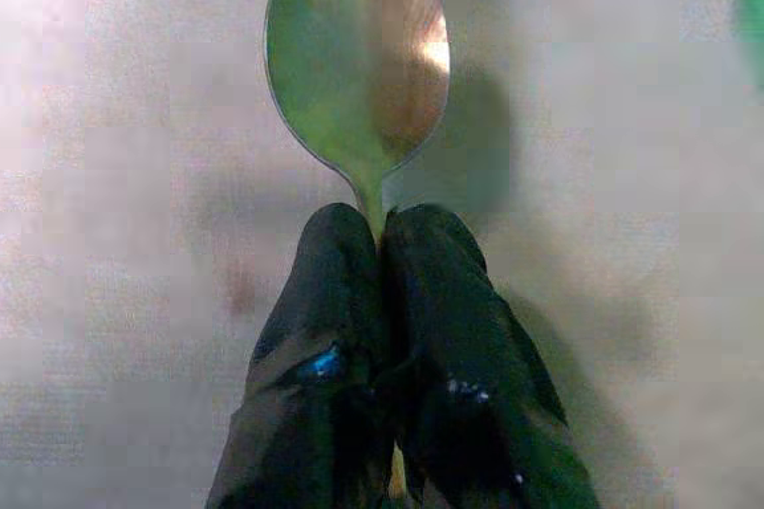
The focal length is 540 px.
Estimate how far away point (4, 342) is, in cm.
10.7
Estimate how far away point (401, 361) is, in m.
0.067
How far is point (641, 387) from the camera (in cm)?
11.0
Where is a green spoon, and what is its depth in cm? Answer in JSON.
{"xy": [356, 24], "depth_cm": 11.2}
